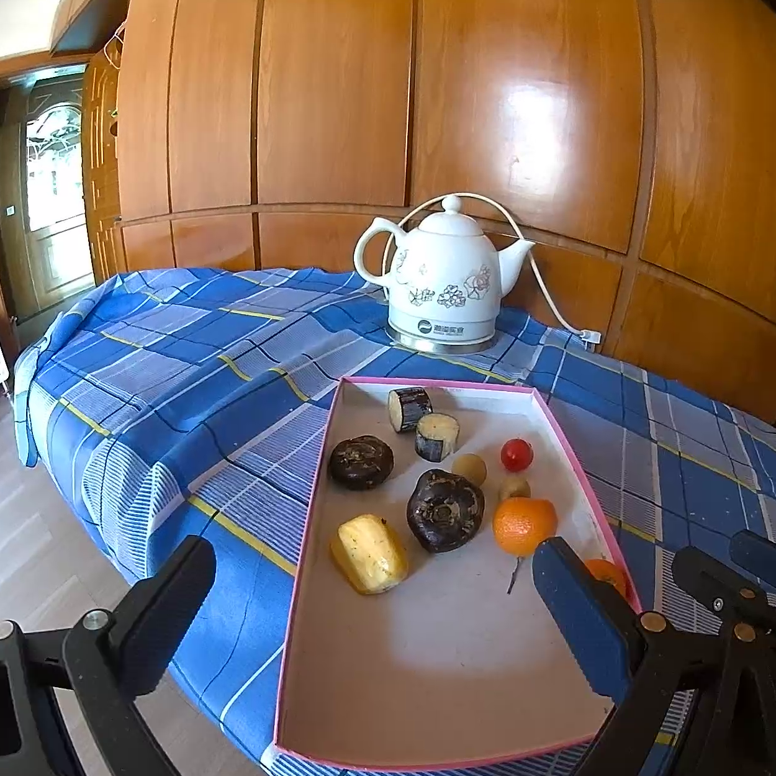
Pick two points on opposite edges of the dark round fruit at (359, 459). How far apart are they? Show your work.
Physical span ~ 3.8 cm
Opposite edges: (355, 437), (366, 489)
Span in the image = sqrt((366 - 355)**2 + (489 - 437)**2) = 53 px
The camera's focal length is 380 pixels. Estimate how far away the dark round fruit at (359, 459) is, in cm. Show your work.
Distance from the camera = focal length * physical span / span in the image = 380 * 3.8 / 53 = 27.2 cm
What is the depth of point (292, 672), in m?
0.150
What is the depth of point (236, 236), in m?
0.800
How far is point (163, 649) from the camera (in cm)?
6.8
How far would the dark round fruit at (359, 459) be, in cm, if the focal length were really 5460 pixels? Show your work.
Distance from the camera = focal length * physical span / span in the image = 5460 * 3.8 / 53 = 391.5 cm
